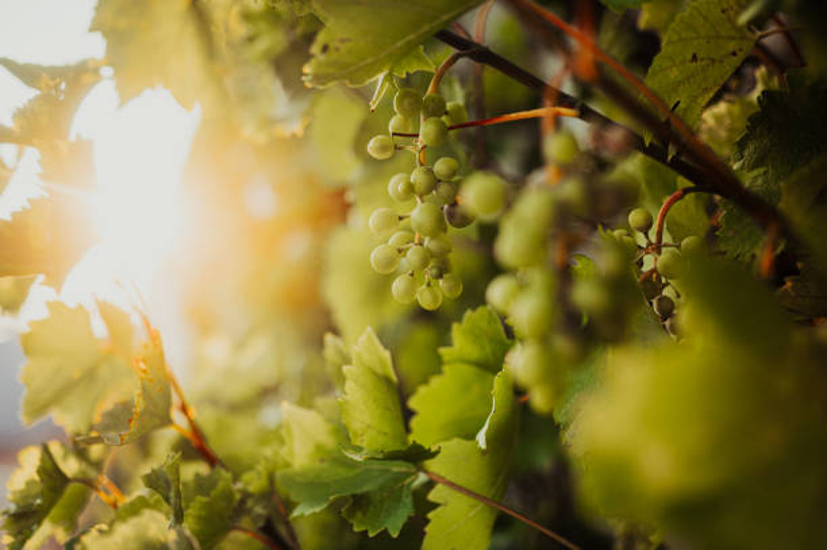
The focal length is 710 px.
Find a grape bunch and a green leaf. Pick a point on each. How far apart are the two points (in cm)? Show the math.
Grape bunch: at (430, 210), depth ~ 29.8 cm
Green leaf: at (341, 480), depth ~ 36.9 cm
Offset across the image ~ 14.1 cm
Depth offset = 36.9 - 29.8 = 7.1 cm
Straight-line distance = sqrt(offset across the image**2 + depth offset**2) = sqrt(14.1**2 + 7.1**2) = 15.8 cm
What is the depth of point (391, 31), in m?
0.298
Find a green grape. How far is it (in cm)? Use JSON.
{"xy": [531, 314], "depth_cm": 21.9}
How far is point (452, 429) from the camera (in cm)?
41.4
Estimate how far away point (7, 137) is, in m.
0.395
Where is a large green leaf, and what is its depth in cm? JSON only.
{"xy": [372, 397], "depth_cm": 38.9}
